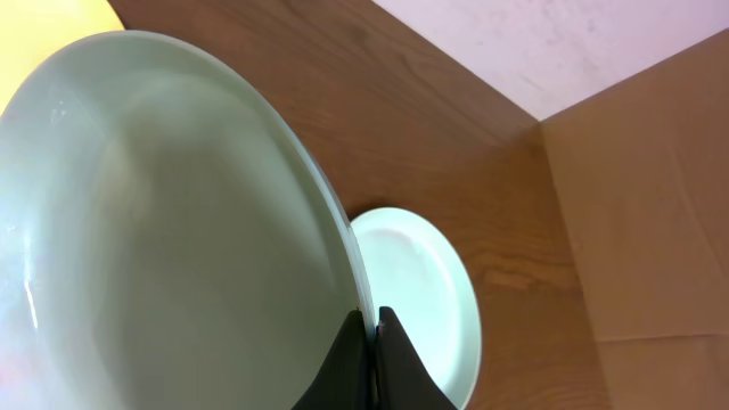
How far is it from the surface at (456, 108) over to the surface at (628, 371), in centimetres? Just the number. 45.3
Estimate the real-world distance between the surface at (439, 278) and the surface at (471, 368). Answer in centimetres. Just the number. 8.7
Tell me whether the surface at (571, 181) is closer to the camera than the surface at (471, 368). Nope
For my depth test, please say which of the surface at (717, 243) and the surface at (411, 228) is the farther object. surface at (717, 243)
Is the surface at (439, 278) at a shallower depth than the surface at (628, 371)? Yep
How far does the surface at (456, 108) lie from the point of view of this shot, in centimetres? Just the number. 53.6
